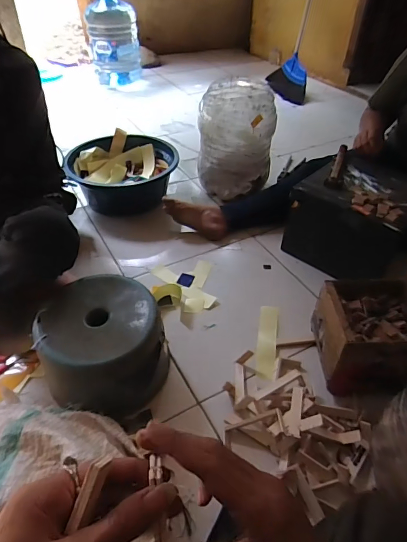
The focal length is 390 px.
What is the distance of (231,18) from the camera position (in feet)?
7.56

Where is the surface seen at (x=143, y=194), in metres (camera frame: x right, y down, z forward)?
(-0.186, -0.237, 1.209)

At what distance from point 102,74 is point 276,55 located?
3.143ft

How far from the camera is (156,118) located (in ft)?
5.80

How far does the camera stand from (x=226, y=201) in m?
1.28

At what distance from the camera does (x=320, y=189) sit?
92.7 centimetres

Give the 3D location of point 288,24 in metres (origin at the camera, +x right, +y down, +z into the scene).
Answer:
(0.456, -1.318, 2.081)

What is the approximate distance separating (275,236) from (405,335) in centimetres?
47.4

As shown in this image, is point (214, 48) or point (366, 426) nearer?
point (366, 426)

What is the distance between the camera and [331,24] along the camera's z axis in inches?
71.81

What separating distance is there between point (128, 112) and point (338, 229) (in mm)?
1297

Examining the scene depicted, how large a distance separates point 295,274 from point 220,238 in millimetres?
252

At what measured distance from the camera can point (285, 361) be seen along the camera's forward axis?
2.725 ft

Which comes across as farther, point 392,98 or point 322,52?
point 322,52

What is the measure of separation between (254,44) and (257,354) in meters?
2.16

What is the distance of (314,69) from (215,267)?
1.52m

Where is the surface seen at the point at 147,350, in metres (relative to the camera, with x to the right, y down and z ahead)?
(-0.103, 0.147, 0.717)

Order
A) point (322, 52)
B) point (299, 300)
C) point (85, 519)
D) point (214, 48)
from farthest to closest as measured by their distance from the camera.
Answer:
point (214, 48)
point (322, 52)
point (299, 300)
point (85, 519)

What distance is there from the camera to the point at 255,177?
1.21 metres

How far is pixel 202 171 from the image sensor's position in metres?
1.27

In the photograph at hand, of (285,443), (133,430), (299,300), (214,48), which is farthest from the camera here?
(214,48)

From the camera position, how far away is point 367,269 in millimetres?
853
